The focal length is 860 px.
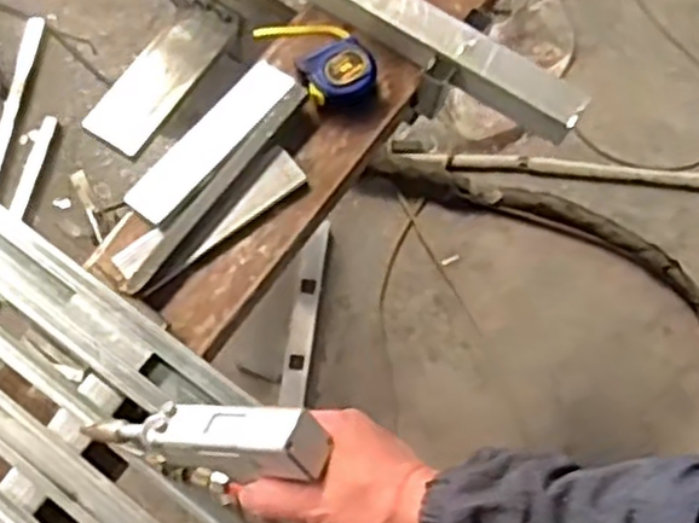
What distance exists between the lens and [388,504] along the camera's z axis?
0.535m

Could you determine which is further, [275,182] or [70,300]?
[275,182]

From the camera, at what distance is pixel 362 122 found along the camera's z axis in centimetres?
86.3

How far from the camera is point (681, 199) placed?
159.5 cm

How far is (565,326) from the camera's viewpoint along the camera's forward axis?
4.865 ft

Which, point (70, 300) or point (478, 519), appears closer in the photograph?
point (478, 519)

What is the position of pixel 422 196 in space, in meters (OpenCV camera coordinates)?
(0.122, -0.113, 1.538)

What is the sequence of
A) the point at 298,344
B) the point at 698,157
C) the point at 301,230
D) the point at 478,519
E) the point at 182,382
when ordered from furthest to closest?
1. the point at 698,157
2. the point at 298,344
3. the point at 301,230
4. the point at 182,382
5. the point at 478,519

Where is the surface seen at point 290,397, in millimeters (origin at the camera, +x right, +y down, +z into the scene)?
(-99, 224, 1403)

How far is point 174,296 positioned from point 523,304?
845 mm

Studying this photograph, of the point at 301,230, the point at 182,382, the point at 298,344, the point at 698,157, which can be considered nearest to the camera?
the point at 182,382

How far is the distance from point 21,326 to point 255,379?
696mm

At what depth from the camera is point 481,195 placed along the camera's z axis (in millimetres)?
1555

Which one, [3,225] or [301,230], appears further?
[301,230]

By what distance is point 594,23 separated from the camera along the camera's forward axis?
1725 millimetres

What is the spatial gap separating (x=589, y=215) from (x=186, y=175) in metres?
0.941

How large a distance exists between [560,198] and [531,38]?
12.70 inches

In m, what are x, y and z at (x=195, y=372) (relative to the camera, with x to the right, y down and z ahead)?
(-0.123, 0.088, 0.670)

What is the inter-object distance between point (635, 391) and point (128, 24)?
1113 mm

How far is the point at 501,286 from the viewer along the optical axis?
1.519m

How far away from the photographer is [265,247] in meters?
0.811

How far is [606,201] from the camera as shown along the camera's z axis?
157.7cm

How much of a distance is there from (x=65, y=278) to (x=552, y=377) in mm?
957
